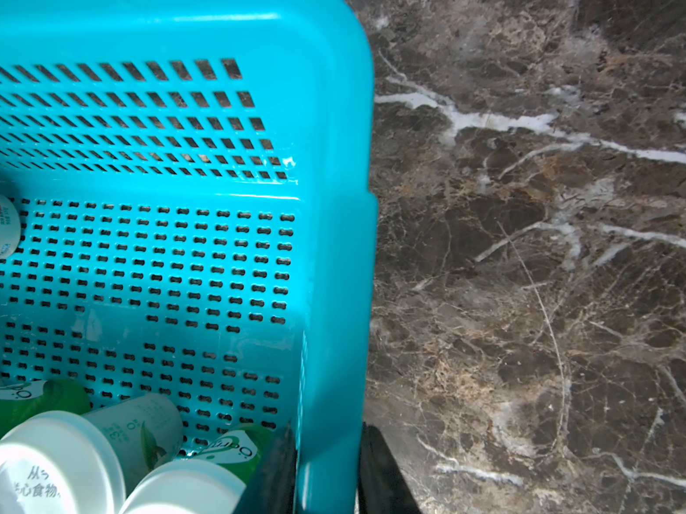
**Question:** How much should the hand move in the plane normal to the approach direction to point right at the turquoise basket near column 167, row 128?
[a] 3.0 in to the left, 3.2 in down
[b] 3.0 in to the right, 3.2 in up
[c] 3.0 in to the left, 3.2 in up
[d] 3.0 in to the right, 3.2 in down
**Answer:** c

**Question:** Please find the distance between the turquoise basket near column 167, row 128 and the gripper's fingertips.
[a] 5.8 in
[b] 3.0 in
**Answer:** a

